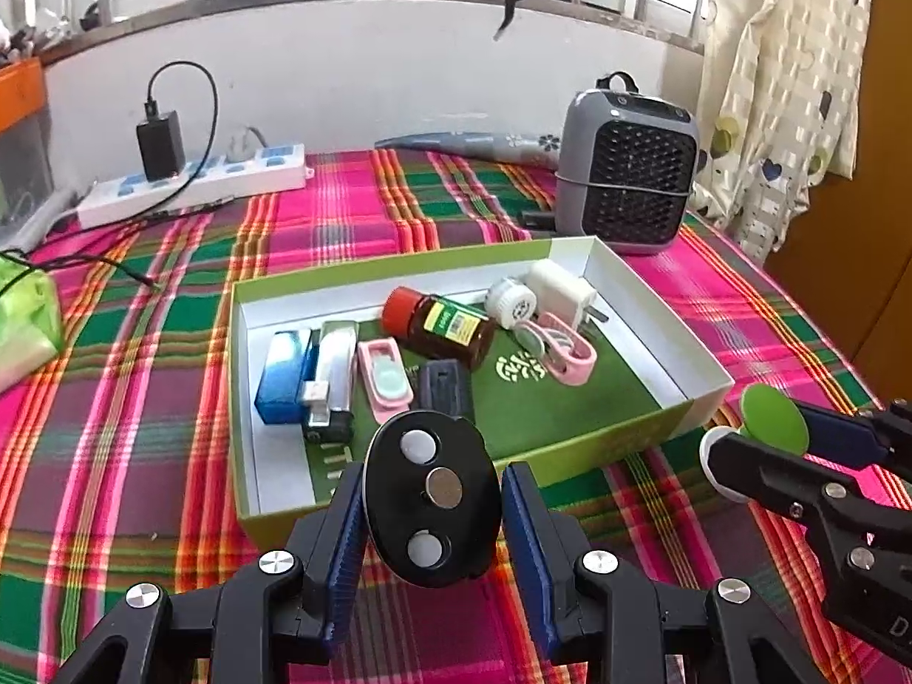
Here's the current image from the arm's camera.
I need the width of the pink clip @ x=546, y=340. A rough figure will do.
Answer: 3 cm.
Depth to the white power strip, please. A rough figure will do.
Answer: 40 cm.
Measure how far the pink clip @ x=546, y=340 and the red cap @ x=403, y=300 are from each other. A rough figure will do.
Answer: 8 cm.
